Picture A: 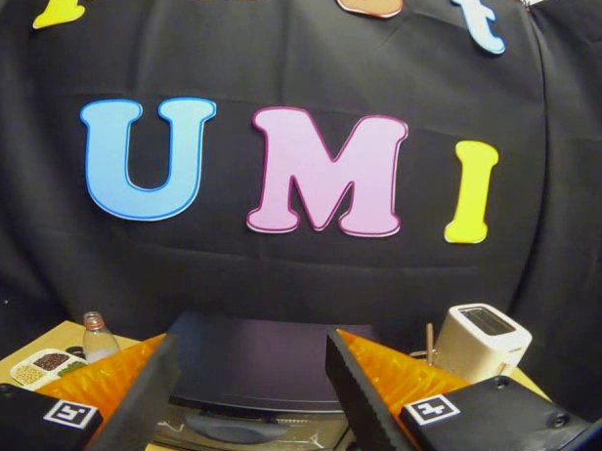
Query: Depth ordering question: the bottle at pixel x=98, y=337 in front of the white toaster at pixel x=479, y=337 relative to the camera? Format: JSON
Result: {"estimate": true}
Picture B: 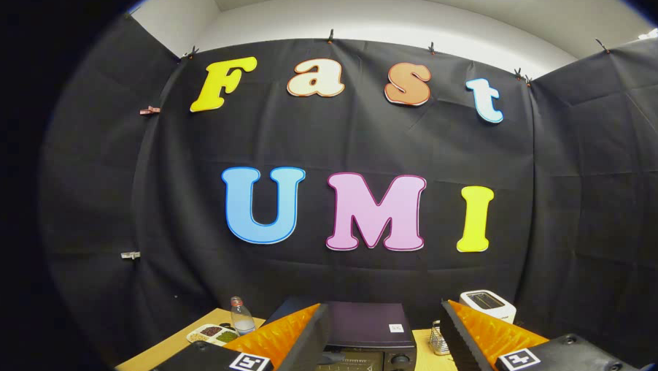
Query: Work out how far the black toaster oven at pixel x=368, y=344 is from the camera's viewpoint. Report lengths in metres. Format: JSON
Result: {"estimate_m": 0.366}
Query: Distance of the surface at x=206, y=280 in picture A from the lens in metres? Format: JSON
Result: {"estimate_m": 0.700}
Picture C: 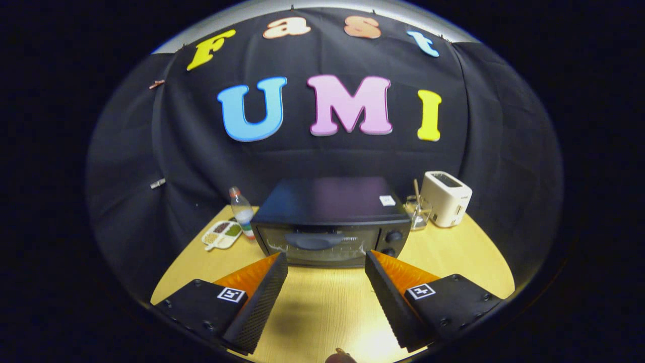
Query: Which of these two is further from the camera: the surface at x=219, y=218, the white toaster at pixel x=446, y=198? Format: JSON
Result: {"estimate": "surface at x=219, y=218"}
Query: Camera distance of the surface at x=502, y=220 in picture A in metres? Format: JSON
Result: {"estimate_m": 0.753}
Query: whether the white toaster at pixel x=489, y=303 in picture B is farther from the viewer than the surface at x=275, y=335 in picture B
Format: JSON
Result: {"estimate": true}
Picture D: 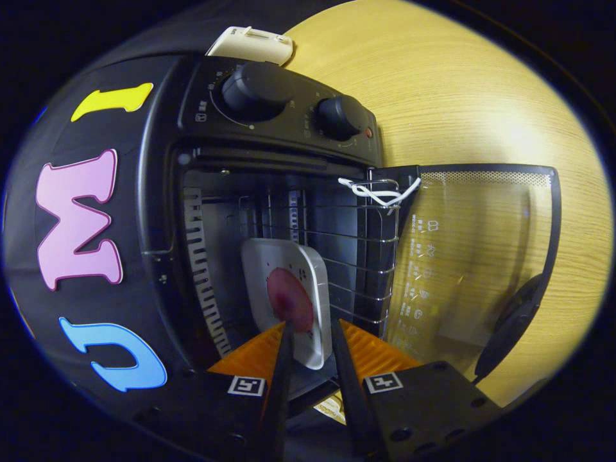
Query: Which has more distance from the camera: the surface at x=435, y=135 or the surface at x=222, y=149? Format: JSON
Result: {"estimate": "surface at x=435, y=135"}
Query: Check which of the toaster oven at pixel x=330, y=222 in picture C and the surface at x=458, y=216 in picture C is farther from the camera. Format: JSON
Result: {"estimate": "surface at x=458, y=216 in picture C"}
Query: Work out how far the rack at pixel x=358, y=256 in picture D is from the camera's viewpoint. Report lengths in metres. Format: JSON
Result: {"estimate_m": 0.176}
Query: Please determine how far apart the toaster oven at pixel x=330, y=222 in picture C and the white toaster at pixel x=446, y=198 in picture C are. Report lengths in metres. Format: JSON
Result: {"estimate_m": 0.452}
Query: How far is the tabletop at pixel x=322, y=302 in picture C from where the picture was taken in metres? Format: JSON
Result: {"estimate_m": 0.273}
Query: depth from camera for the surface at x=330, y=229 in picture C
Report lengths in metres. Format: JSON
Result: {"estimate_m": 0.321}
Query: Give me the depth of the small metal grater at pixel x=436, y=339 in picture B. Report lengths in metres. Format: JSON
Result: {"estimate_m": 0.536}
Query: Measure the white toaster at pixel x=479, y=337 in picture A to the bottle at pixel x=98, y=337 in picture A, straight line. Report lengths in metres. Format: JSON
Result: {"estimate_m": 0.702}
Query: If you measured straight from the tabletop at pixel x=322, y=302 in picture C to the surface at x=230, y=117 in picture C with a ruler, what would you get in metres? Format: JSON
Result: {"estimate_m": 0.889}
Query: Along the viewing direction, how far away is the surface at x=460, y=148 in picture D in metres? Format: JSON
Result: {"estimate_m": 0.130}
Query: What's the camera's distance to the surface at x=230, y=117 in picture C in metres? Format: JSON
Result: {"estimate_m": 0.618}
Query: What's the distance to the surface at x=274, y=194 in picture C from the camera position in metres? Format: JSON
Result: {"estimate_m": 0.452}
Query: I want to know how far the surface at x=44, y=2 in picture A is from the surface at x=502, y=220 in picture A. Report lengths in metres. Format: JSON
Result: {"estimate_m": 1.492}
